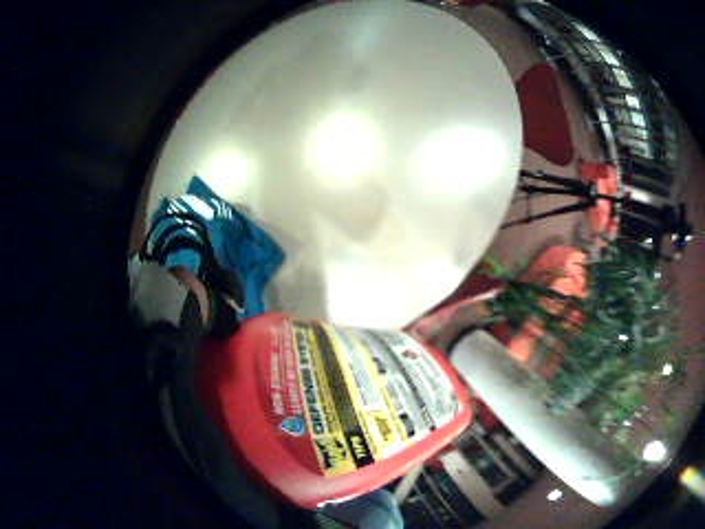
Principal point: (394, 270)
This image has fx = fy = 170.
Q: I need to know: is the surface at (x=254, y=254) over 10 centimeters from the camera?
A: Yes
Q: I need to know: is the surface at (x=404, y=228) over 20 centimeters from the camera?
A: Yes
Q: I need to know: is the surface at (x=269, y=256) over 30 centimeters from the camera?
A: No
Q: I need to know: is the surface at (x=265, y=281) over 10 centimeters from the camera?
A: Yes
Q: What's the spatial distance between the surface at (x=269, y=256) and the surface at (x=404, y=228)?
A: 20.9 centimeters
